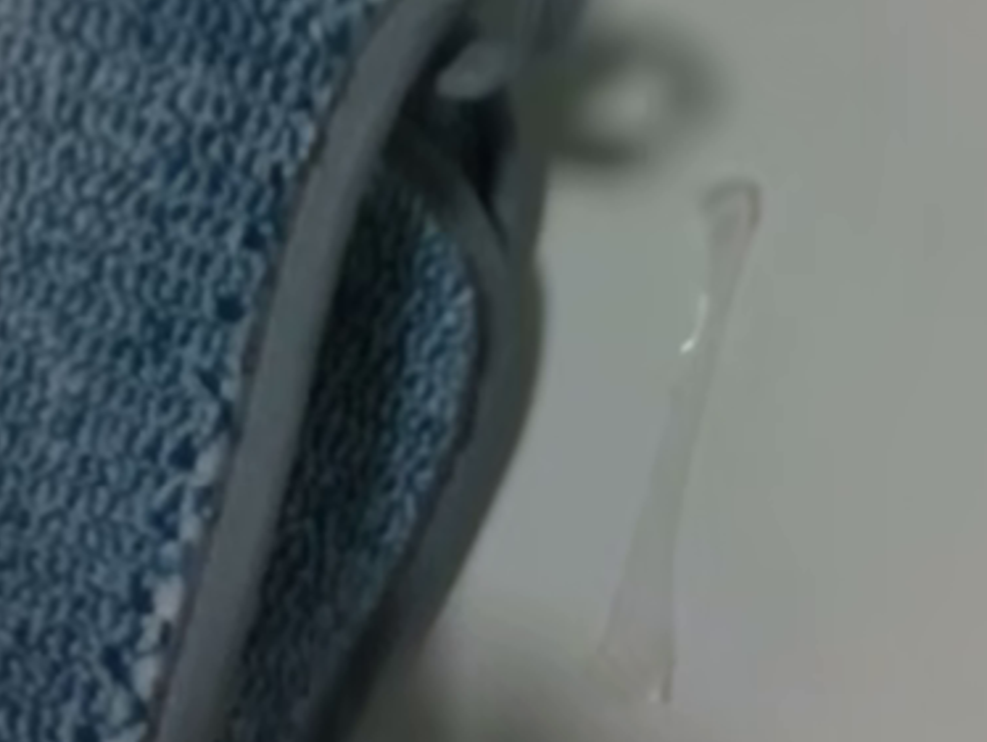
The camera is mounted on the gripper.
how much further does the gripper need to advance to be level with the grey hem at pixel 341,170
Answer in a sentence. The approach-axis offset between the TCP and the grey hem at pixel 341,170 is 2.6 in.
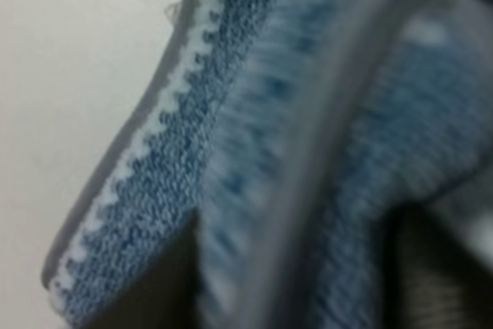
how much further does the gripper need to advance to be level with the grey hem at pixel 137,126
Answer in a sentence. The approach-axis offset between the TCP and the grey hem at pixel 137,126 is 2.7 in.
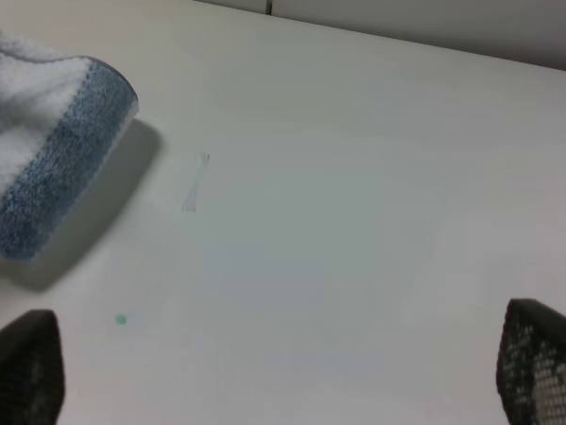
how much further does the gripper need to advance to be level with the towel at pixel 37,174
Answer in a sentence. The approach-axis offset between the TCP and the towel at pixel 37,174 is 10.8 in.
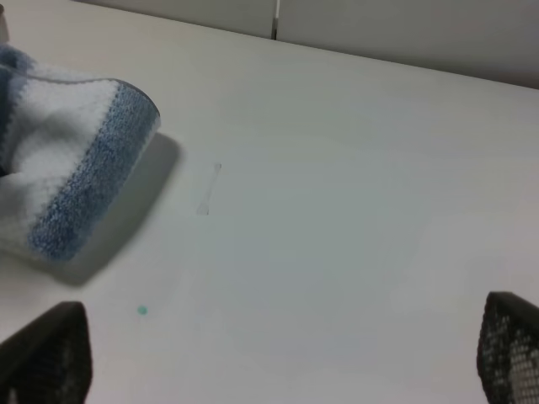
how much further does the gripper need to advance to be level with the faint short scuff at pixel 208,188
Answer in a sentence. The approach-axis offset between the TCP and the faint short scuff at pixel 208,188 is 14.0 in.
